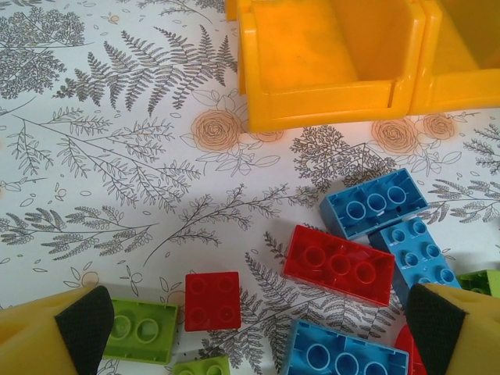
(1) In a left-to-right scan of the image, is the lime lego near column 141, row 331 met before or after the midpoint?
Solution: Before.
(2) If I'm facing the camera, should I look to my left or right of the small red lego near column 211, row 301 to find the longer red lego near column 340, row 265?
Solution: Left.
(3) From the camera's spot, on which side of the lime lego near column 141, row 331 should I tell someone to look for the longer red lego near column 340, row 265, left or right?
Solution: Right.
